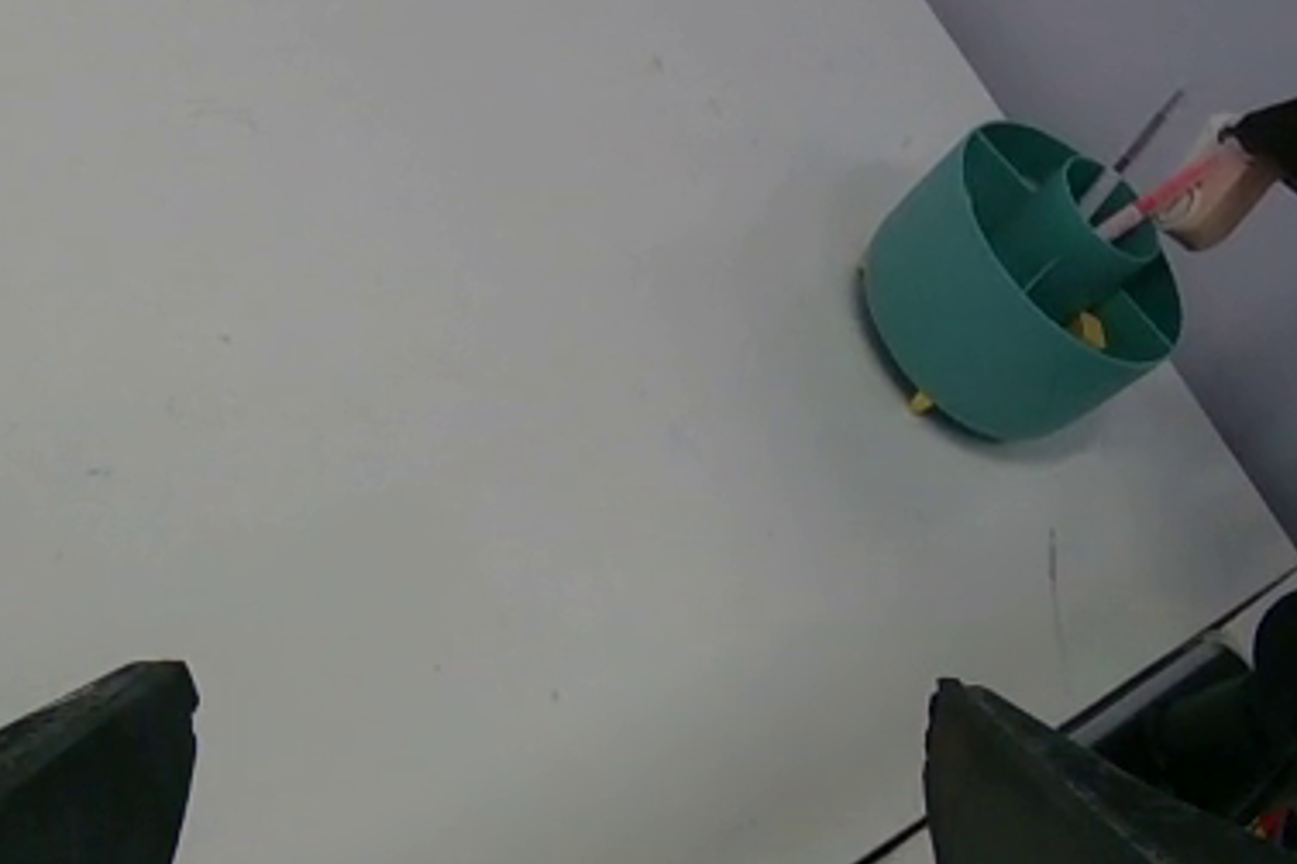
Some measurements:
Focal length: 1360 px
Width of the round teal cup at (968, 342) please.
I'd put it at 14.1 cm.

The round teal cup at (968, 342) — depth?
I'd estimate 64.0 cm.

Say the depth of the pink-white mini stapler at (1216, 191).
It's 61.2 cm away.

